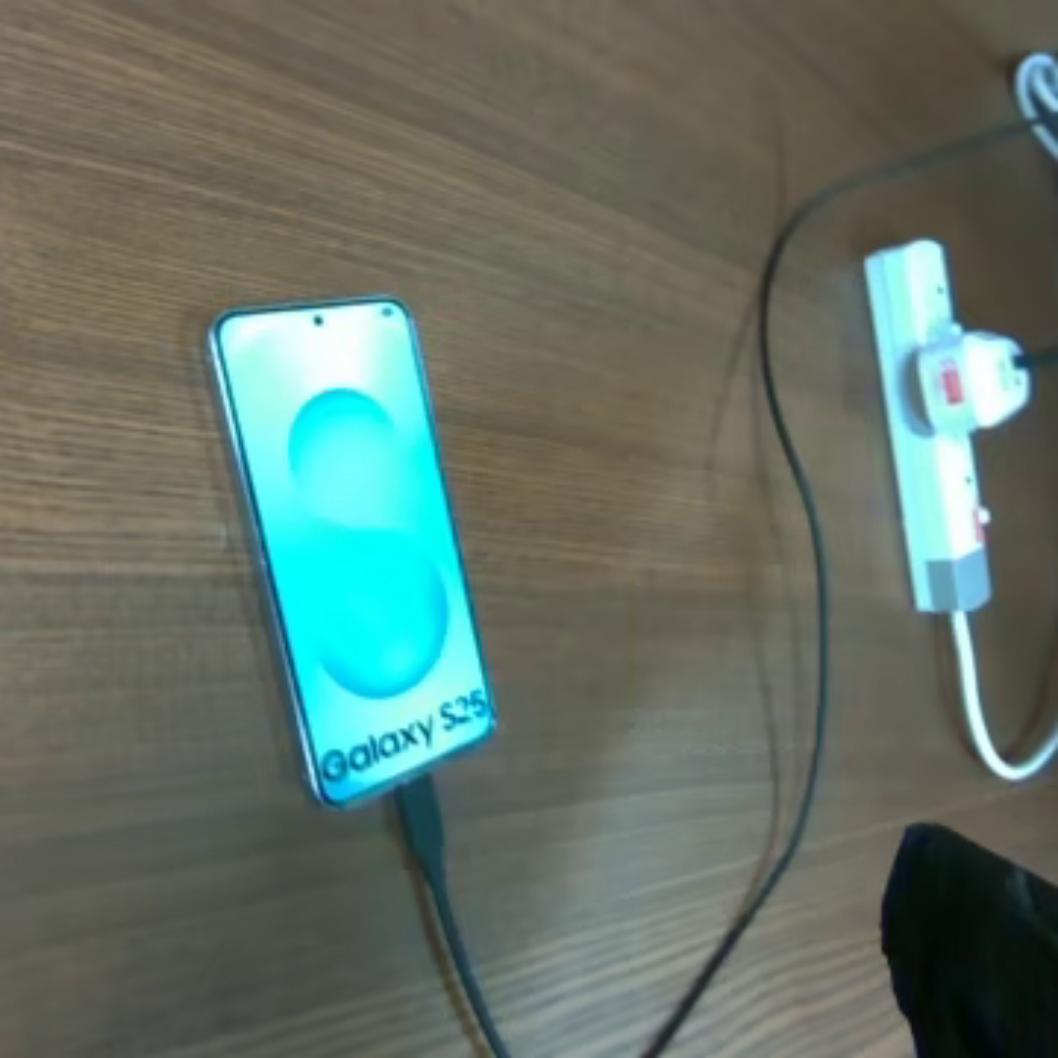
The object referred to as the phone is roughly 14.6 cm long.
